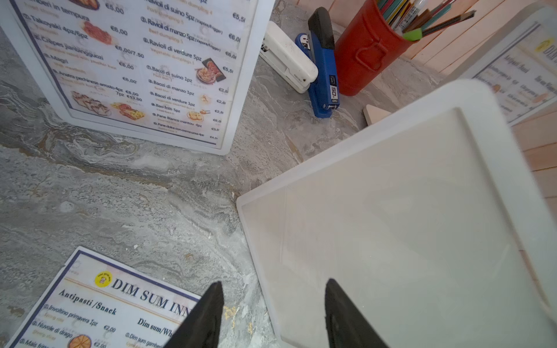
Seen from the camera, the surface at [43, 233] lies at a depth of 174mm.
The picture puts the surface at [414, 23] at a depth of 272mm.
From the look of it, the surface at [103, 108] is 184mm from the camera.
